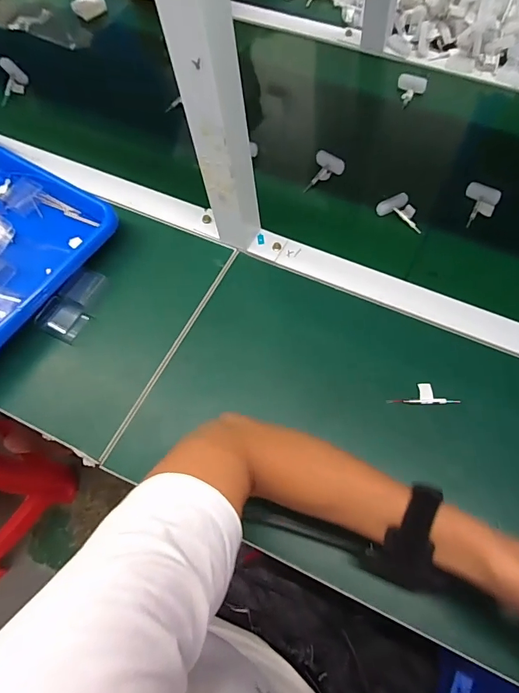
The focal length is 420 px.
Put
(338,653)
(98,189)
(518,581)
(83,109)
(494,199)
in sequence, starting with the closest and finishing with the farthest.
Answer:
(518,581), (338,653), (494,199), (98,189), (83,109)

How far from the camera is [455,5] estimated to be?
614 mm

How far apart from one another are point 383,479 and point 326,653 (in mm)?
306

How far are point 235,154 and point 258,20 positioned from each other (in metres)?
0.448

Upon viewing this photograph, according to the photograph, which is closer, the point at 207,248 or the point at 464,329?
the point at 464,329

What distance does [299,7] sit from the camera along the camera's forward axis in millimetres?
733

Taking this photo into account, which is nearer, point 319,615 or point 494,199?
point 319,615

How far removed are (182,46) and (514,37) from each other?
528 millimetres

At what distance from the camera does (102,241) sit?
20.24 inches

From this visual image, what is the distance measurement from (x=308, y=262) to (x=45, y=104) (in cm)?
89.5

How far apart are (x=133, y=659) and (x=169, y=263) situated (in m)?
0.431

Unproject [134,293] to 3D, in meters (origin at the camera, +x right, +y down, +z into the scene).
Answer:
(-0.144, -0.059, 0.507)

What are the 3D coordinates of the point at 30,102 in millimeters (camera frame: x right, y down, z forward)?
(-522, -556, 1058)

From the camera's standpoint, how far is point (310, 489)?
305mm

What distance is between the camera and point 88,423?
0.449 metres

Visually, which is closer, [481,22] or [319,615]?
[319,615]

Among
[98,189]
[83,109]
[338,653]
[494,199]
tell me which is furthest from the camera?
[83,109]

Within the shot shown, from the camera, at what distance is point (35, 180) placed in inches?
22.63

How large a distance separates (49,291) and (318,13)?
2.105ft

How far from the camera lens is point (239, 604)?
48.2 cm

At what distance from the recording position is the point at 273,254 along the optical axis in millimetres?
510

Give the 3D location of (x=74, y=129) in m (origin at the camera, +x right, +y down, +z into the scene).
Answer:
(-0.437, -0.512, 1.085)

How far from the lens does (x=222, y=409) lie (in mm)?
481
